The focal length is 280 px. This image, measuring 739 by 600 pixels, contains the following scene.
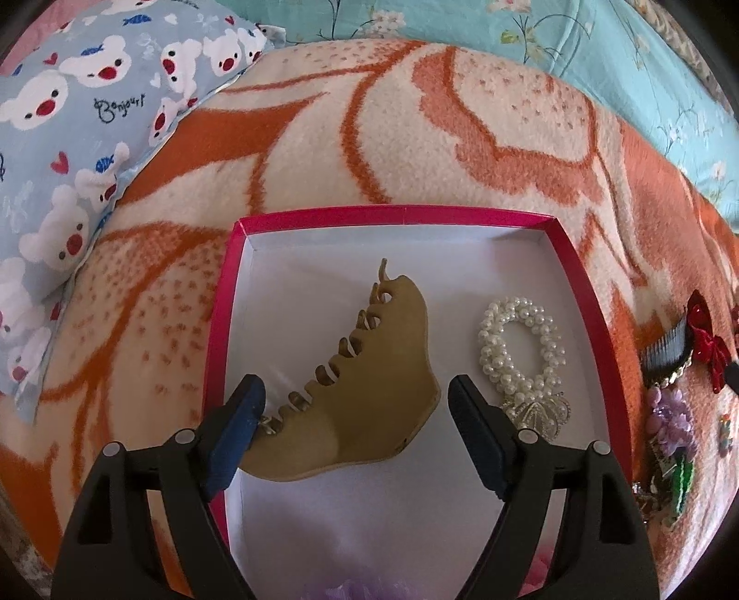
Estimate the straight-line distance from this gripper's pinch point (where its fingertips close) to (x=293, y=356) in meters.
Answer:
0.03

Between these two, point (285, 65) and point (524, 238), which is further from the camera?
point (285, 65)

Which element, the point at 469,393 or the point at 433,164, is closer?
the point at 469,393

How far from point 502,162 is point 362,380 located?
0.23m

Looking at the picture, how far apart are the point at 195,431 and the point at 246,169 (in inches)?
8.18

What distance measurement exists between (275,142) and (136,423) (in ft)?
0.80

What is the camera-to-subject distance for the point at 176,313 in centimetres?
14.9

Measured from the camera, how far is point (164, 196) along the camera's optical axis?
0.20m

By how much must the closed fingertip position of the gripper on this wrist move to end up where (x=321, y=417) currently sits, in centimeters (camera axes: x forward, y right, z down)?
(-3.2, -1.2, 0.7)

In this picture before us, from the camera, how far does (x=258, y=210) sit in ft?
0.62

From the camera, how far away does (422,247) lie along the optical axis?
0.16m

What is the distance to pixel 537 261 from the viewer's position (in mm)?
161

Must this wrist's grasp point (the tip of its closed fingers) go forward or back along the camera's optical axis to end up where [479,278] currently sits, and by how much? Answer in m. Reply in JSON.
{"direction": "forward", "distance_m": 0.025}

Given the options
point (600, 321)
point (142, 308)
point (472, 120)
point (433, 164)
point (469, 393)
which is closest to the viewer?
point (469, 393)

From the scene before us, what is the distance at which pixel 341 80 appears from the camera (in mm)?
246

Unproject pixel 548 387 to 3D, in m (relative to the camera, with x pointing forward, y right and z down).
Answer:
(0.123, 0.104, 0.046)

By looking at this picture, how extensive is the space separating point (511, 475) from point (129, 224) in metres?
0.30

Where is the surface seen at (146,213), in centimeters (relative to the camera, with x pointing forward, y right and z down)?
(19.0, -18.1, -7.7)

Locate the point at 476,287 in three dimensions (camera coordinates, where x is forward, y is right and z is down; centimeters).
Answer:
(15.3, 6.9, -0.9)

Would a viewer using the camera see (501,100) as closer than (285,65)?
Yes

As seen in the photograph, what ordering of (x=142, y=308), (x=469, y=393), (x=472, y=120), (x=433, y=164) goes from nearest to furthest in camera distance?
(x=469, y=393) → (x=142, y=308) → (x=433, y=164) → (x=472, y=120)

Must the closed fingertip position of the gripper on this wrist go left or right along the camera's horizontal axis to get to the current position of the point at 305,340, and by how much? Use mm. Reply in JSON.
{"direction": "left", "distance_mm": 25}

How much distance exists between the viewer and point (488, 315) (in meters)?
0.14

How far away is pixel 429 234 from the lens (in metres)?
0.17

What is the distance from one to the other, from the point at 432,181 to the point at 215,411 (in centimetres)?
20.6

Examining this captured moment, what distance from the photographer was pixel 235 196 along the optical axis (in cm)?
19.5

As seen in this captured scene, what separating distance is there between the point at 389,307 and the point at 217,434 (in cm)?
8.7
